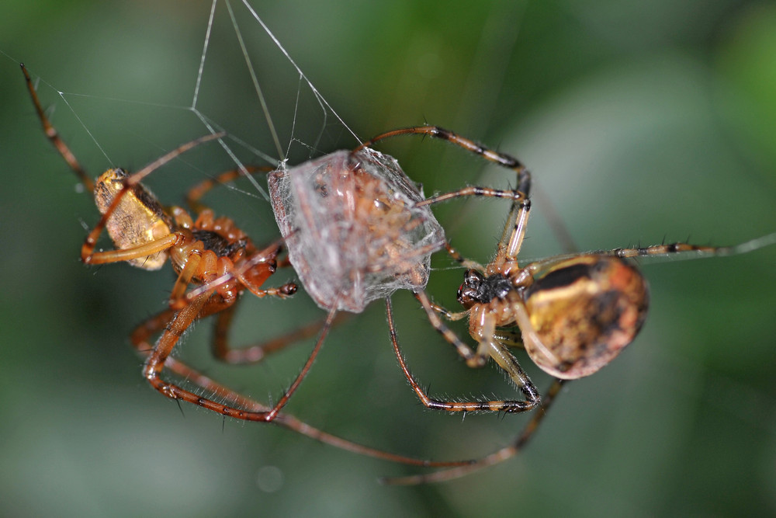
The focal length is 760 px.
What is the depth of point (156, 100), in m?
0.026
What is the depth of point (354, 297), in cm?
1.9
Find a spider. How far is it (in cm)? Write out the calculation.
Pixel: (204, 269)
Endpoints: (21, 67), (418, 465)
Apparent span = √((418 − 21)² + (465 − 67)²) = 562 px
True span ≈ 1.7 cm
Distance from the camera = focal length × true span / apparent span = 760 × 1.7 / 562 = 2.3 cm
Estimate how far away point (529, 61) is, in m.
0.028
